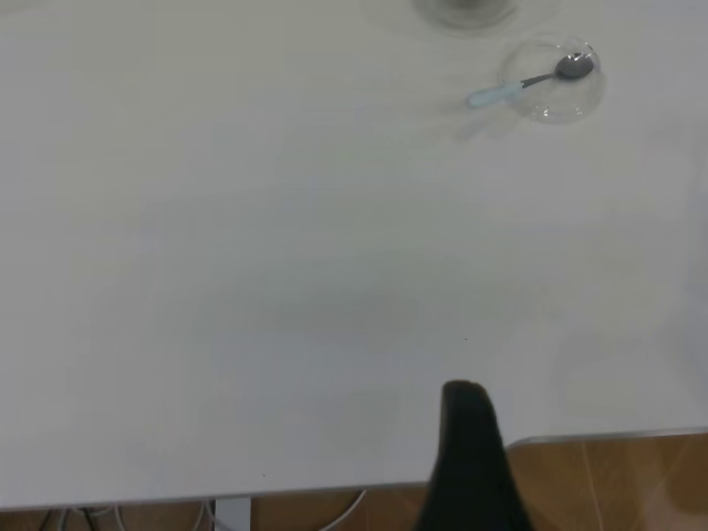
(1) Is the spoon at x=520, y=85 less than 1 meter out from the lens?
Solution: Yes.
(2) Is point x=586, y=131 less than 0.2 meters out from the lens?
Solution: No.
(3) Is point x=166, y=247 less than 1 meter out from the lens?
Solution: Yes.
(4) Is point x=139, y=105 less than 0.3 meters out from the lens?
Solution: No.
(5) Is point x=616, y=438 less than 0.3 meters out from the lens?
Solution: No.
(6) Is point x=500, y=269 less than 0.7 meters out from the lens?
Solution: Yes.
